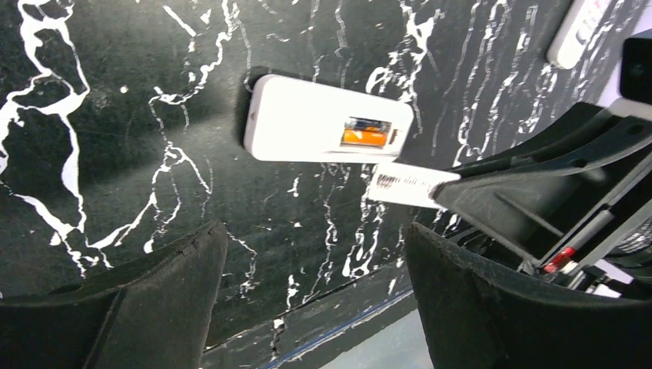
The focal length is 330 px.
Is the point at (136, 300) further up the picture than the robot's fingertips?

no

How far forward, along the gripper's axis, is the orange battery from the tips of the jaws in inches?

3.5 inches

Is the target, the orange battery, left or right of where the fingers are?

right

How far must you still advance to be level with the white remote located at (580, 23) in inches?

11.2 inches

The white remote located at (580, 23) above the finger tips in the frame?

yes

